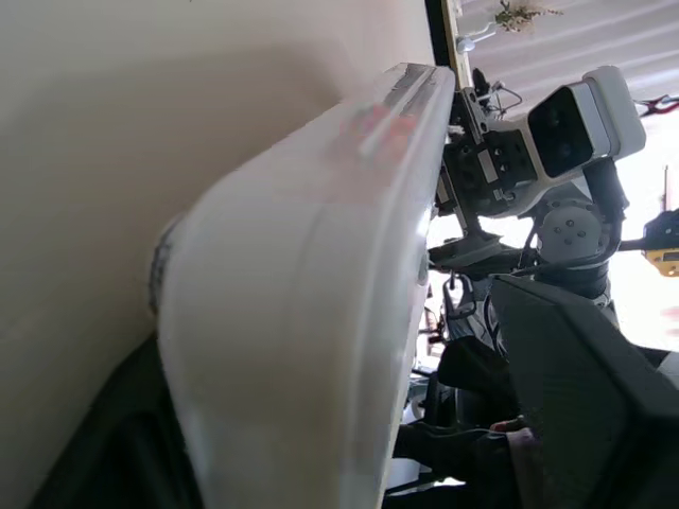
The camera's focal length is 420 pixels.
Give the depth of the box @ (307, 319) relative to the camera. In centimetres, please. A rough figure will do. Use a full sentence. Seen from the camera, the box @ (307, 319) lies at a depth of 6 centimeters.
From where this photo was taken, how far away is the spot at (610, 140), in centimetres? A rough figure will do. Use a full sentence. The camera sees the spot at (610, 140) at a depth of 21 centimeters.
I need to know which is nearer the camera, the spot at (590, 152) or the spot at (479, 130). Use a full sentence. In the comparison between the spot at (590, 152) and the spot at (479, 130), the closer to the camera is the spot at (590, 152).
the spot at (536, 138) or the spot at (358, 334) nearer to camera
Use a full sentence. The nearer to the camera, of the spot at (536, 138) and the spot at (358, 334), is the spot at (358, 334).
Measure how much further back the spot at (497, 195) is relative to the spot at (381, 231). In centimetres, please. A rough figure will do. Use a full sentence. The spot at (497, 195) is farther from the camera than the spot at (381, 231) by 19 centimeters.
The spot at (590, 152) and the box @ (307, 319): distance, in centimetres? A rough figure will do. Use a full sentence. The spot at (590, 152) and the box @ (307, 319) sit about 21 centimeters from each other.
